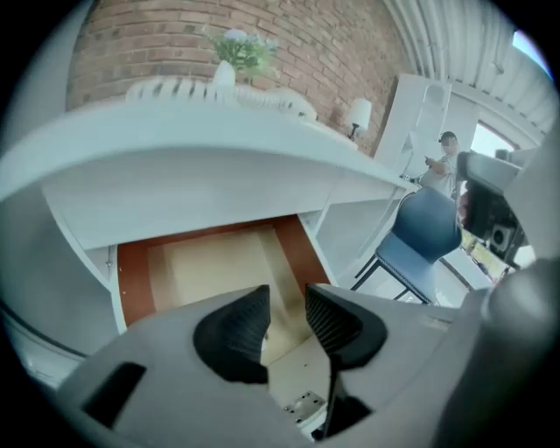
Comparing how far pixel [352, 197] and pixel [397, 231] are from the camera, the nearer is pixel [352, 197].
Depth comparison of pixel [253, 269] and pixel [182, 269]: the farther is pixel [253, 269].
The z-distance from the camera to pixel [304, 248] is 23.7 centimeters.
The distance of pixel [372, 137] from pixel [182, 269] is about 170.6 centimeters.
